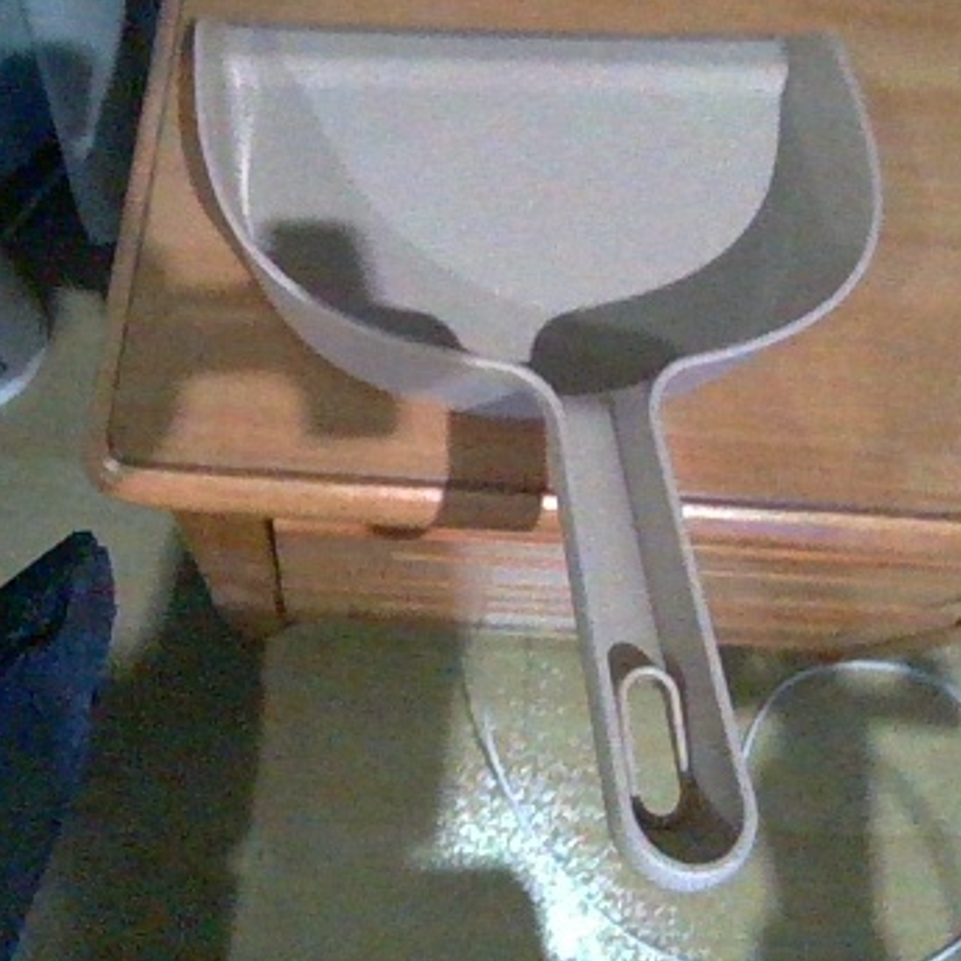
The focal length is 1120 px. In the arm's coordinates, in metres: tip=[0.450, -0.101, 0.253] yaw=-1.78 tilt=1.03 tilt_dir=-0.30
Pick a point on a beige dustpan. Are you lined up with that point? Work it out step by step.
Beige dustpan: pixel (511, 210)
Spot straight below the gripper: (283, 904)
Error right in the picture: about 0.047 m
Error up in the picture: about 0.203 m
Picture right, in the arm's axes = (cos(yaw), sin(yaw)) = (cos(-1.78), sin(-1.78)) = (-0.208, -0.978)
Picture up, in the arm's axes = (-sin(yaw), cos(yaw)) = (0.978, -0.208)
Move = error right * picture right + error up * picture up = 0.047 * (-0.208, -0.978) + 0.203 * (0.978, -0.208) = (0.189, -0.088) m
Goal = tip + move = (0.450, -0.101) + (0.189, -0.088) = (0.639, -0.189) m
Distance to move = sqrt(0.189^2 + (-0.088)^2) = 0.208 m
Lined up (within 0.02 m)? 0.208 >= 0.02, so no
